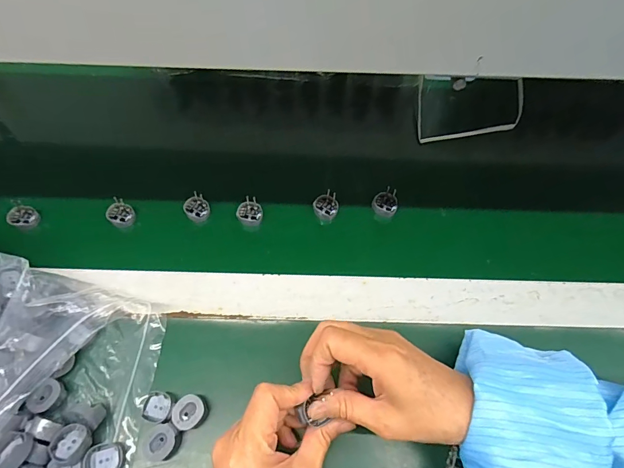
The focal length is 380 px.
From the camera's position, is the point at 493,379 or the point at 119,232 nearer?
the point at 493,379

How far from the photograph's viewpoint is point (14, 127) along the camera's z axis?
0.808m

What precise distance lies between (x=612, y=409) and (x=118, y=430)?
38.8 centimetres

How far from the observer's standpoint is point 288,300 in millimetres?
392

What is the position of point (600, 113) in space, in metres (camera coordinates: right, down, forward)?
(0.512, -0.213, 0.674)

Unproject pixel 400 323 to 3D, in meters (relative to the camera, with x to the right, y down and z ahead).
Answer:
(0.088, 0.090, 0.382)

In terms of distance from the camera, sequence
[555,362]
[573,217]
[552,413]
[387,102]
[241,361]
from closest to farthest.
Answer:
[552,413]
[555,362]
[241,361]
[573,217]
[387,102]

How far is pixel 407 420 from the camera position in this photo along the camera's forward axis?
254mm

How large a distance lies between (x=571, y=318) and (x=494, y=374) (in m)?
0.183

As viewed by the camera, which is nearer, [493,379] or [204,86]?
[493,379]

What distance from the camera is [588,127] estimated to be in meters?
0.697

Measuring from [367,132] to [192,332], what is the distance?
0.450m

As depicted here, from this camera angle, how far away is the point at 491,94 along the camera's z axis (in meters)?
0.651

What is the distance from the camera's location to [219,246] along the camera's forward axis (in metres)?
0.465

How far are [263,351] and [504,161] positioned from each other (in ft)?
2.182

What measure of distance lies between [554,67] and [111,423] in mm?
713

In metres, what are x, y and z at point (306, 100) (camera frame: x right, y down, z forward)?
(-0.009, -0.223, 0.643)

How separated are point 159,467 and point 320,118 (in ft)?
1.749

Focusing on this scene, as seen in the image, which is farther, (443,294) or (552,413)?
(443,294)

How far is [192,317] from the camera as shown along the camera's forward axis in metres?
0.383

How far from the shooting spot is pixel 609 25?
49.3 cm

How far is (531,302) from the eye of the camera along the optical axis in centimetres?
39.6

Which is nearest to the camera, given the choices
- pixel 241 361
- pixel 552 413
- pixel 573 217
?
pixel 552 413
